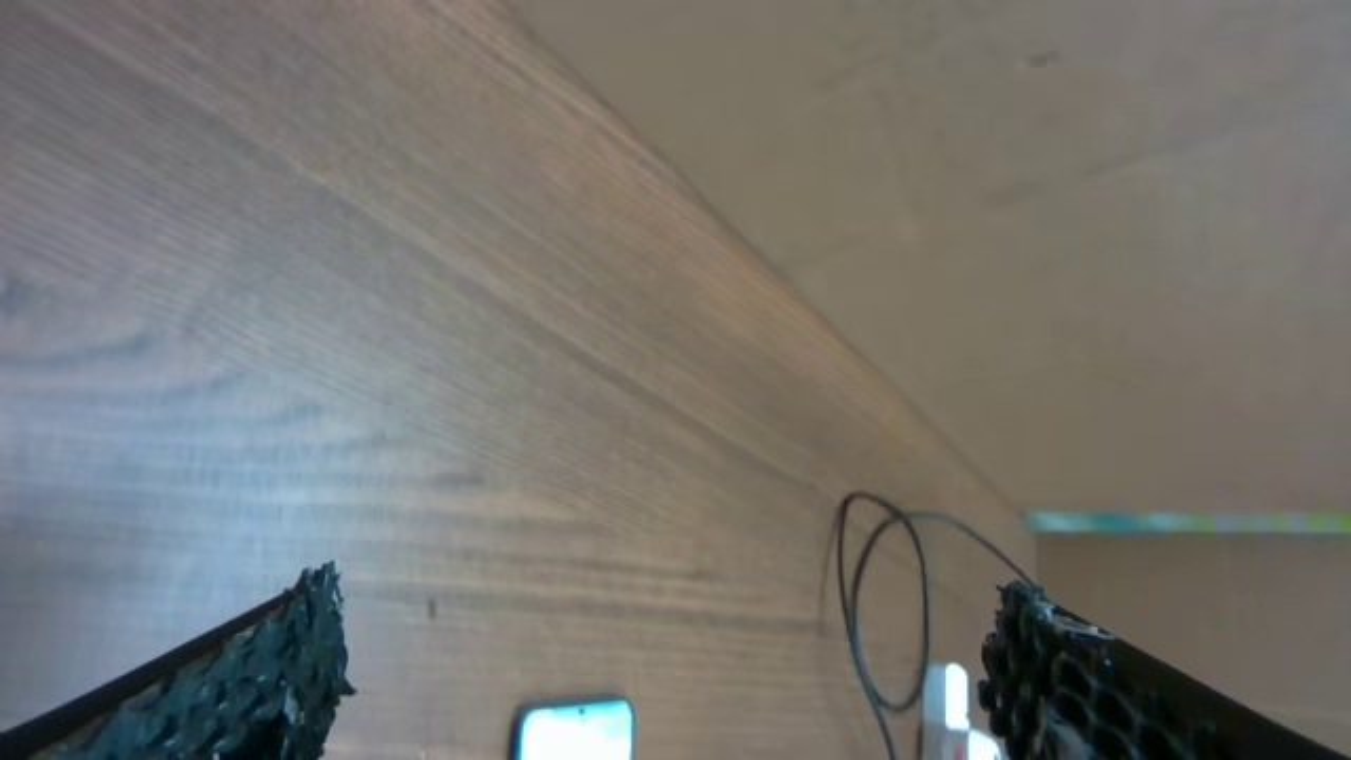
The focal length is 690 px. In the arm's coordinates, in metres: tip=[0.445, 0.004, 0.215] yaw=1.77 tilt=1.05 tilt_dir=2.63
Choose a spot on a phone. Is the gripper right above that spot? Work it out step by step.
Phone: at (564, 729)
Where the gripper would land: (186, 580)
Offset right in the picture ≈ 0.169 m
Offset up in the picture ≈ -0.072 m
Picture right, in the arm's axes = (cos(yaw), sin(yaw)) = (cos(1.77), sin(1.77)) = (-0.198, 0.980)
Picture up, in the arm's axes = (-sin(yaw), cos(yaw)) = (-0.980, -0.198)
Move = offset right × picture right + offset up × picture up = 0.169 × (-0.198, 0.980) + (-0.072) × (-0.980, -0.198) = (0.037, 0.180) m
Target = tip + move = (0.445, 0.004) + (0.037, 0.180) = (0.482, 0.184) m
Length of the move = √(0.037² + 0.180²) = 0.184 m
Lined up (within 0.02 m)? 0.184 ≥ 0.02, so no
